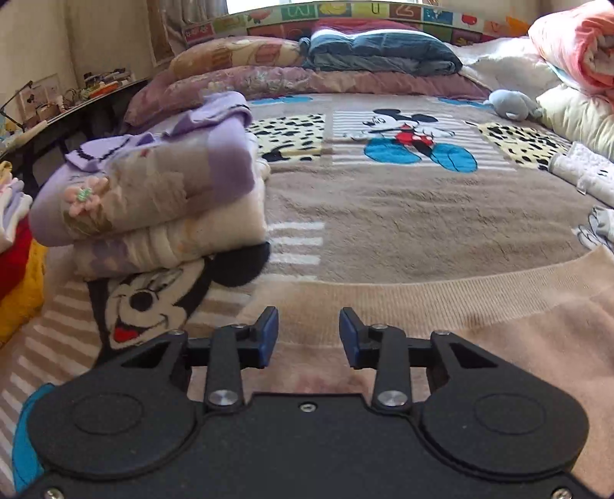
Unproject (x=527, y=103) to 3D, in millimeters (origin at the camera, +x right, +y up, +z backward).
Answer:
(658, 436, -586)

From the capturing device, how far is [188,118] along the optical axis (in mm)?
216

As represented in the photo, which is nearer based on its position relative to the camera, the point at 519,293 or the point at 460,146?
the point at 519,293

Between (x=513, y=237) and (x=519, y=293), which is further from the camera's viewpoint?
(x=513, y=237)

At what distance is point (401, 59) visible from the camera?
803 mm

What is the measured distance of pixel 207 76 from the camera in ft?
2.916

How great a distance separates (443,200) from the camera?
0.295 metres

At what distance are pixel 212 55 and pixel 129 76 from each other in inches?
29.41

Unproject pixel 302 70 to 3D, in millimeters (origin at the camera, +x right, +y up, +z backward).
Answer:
(-20, 610, -853)

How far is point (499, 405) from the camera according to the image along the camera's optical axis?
4.9 centimetres

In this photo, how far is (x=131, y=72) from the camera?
121.6cm

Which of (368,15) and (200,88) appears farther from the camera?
(368,15)

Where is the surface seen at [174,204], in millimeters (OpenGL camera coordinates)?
(-105, 34, -206)

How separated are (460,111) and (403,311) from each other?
703 millimetres

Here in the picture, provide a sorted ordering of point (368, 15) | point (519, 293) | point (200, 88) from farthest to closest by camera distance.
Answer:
1. point (368, 15)
2. point (200, 88)
3. point (519, 293)

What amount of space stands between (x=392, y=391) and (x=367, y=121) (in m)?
0.593

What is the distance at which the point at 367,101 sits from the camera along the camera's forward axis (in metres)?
0.727

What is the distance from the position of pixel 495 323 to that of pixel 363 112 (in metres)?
0.598

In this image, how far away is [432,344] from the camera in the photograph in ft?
0.292

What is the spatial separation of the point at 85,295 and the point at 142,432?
26.4cm

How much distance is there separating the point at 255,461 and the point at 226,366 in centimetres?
3.5

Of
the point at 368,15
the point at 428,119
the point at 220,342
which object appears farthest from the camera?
the point at 368,15

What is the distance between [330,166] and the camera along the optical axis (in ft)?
1.250
